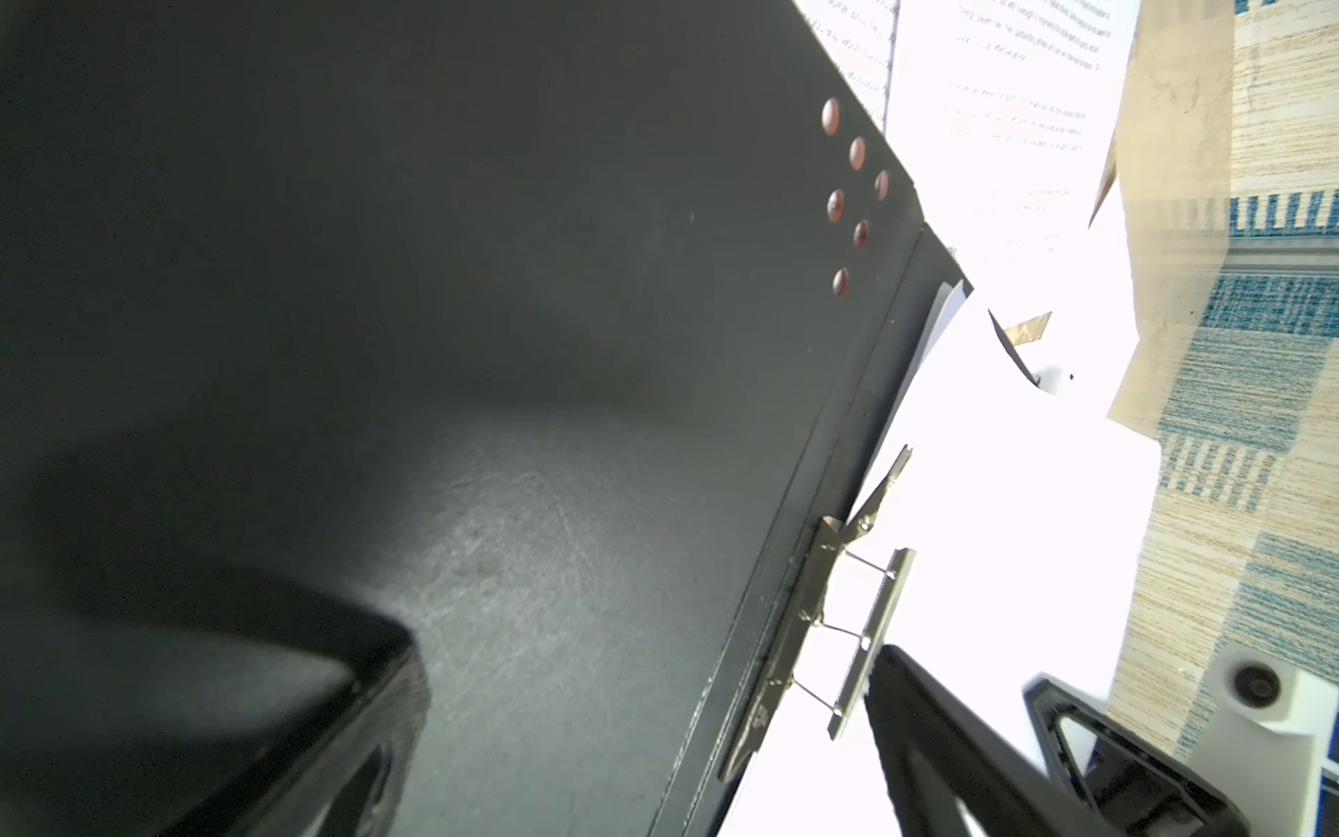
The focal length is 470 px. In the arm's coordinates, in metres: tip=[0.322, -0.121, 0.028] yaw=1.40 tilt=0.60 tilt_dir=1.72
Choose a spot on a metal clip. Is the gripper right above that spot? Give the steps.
Metal clip: pixel (834, 616)
Where the gripper would land: (600, 616)
Error right in the picture ~ 0.088 m
Error up in the picture ~ -0.036 m
Picture right, in the arm's axes = (cos(yaw), sin(yaw)) = (cos(1.40), sin(1.40)) = (0.170, 0.985)
Picture up, in the arm's axes = (-sin(yaw), cos(yaw)) = (-0.985, 0.170)
Move = error right * picture right + error up * picture up = 0.088 * (0.170, 0.985) + (-0.036) * (-0.985, 0.170) = (0.050, 0.081) m
Goal = tip + move = (0.322, -0.121) + (0.050, 0.081) = (0.372, -0.040) m
Length of the move = sqrt(0.050**2 + 0.081**2) = 0.095 m
Lined up (within 0.02 m)? 0.095 >= 0.02, so no
